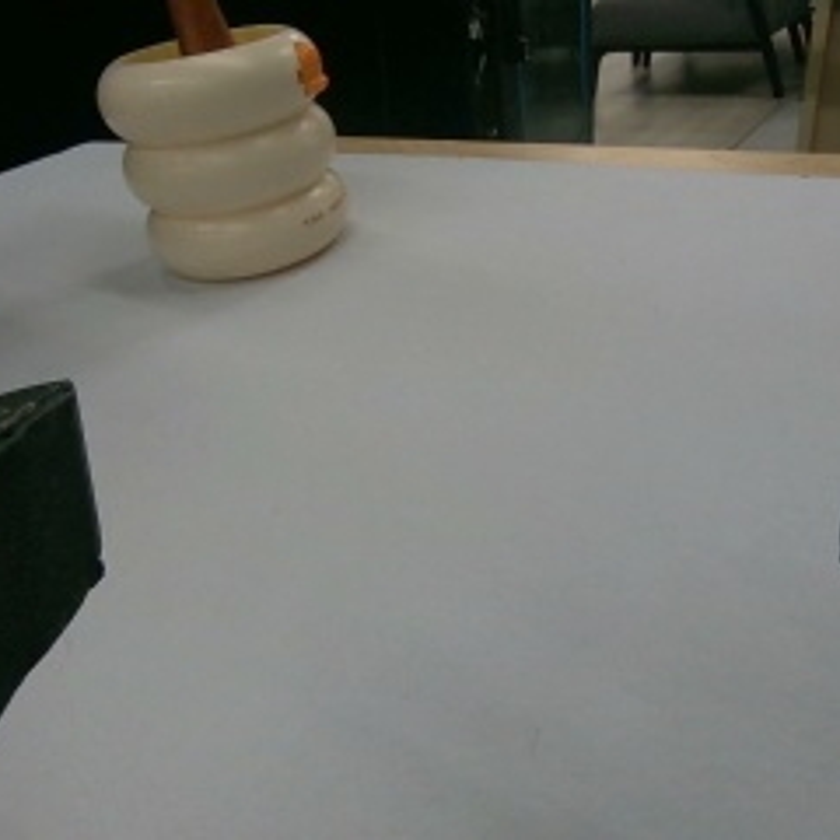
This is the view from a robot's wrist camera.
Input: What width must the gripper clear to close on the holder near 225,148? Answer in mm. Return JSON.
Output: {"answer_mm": 100}
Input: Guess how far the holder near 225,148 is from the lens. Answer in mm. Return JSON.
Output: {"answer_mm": 331}
